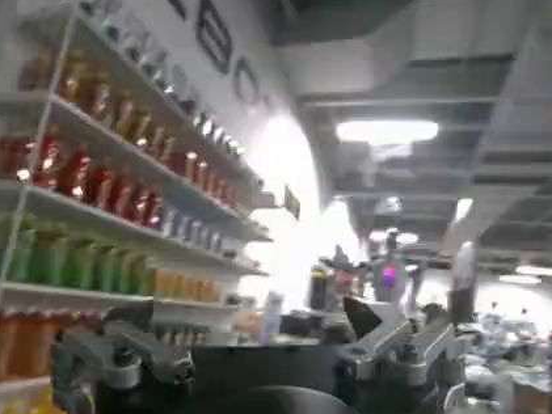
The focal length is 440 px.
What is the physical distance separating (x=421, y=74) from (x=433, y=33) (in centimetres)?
86.3

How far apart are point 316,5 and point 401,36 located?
0.929 metres

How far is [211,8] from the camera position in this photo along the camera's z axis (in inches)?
127.27

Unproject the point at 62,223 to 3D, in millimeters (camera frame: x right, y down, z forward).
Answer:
(-853, 66, 1652)

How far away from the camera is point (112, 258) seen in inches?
68.21

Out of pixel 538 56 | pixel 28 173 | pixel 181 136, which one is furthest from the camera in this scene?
pixel 538 56

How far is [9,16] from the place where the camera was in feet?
4.853

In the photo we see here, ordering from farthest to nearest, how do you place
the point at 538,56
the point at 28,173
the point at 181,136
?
the point at 538,56 → the point at 181,136 → the point at 28,173

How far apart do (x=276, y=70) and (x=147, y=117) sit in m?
3.120

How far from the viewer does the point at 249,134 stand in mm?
4195

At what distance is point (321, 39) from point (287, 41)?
367mm

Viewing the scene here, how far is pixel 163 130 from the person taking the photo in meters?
2.135

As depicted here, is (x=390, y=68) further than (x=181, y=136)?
Yes

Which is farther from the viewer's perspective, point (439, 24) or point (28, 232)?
point (439, 24)

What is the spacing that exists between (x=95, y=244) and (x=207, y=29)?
2.158 meters

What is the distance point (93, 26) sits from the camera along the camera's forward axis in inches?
57.89

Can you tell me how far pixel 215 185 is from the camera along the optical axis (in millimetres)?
2793

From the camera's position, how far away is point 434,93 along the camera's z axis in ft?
17.532

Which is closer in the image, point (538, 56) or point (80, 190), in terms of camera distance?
point (80, 190)

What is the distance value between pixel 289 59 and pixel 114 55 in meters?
3.404

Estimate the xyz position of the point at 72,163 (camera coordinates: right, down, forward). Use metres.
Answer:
(-0.763, -0.164, 1.557)

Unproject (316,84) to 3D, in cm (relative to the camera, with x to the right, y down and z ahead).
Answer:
(47.3, -146.8, 527.7)

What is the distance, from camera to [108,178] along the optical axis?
1.720 metres
